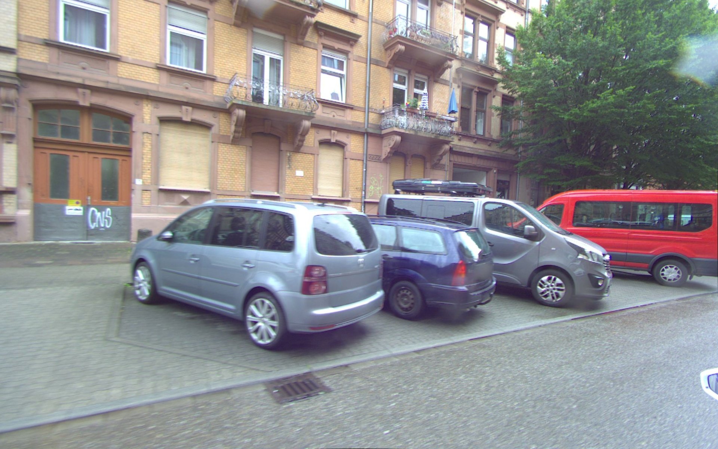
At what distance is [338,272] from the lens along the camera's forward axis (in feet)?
14.1

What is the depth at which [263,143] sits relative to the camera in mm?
13824

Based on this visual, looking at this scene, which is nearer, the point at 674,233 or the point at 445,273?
the point at 445,273

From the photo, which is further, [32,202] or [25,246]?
[32,202]

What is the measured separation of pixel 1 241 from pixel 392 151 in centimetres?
1351

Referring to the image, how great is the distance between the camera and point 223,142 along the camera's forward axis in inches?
507

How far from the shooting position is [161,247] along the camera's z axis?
531 cm

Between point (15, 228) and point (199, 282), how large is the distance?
9.13m

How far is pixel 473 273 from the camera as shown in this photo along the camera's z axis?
553cm

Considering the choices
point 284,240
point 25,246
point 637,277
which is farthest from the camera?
point 637,277

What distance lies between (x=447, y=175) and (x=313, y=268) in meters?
15.4

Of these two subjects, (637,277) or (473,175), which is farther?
(473,175)

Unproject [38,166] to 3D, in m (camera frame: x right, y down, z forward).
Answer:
(-9.35, -1.69, 10.64)

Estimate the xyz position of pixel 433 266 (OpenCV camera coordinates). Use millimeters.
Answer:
(1033, 546, 5330)

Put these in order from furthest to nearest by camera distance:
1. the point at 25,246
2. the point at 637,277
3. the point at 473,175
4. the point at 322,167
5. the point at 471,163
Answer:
1. the point at 473,175
2. the point at 471,163
3. the point at 322,167
4. the point at 637,277
5. the point at 25,246

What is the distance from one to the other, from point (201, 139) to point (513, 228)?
1053 cm

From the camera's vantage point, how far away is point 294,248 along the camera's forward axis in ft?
13.0

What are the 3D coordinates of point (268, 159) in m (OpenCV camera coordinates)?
(-3.54, -2.46, 13.95)

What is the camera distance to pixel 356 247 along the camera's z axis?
4.61 metres

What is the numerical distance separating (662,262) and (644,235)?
781mm

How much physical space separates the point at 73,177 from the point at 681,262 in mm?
17475

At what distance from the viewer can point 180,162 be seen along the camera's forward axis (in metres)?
12.4

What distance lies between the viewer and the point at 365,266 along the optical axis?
4.55 m
